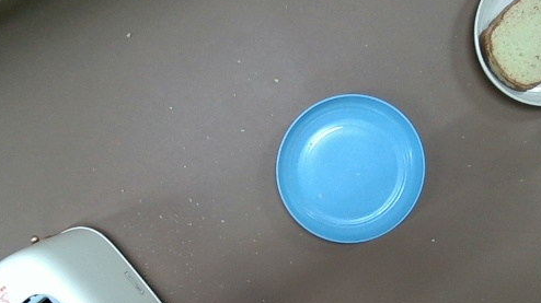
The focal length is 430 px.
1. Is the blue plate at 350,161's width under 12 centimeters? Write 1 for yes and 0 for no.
0
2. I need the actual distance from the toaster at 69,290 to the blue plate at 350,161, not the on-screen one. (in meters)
about 0.382 meters
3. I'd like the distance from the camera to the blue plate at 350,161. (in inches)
about 22.7 inches
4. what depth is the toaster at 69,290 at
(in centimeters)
about 45.1 centimeters
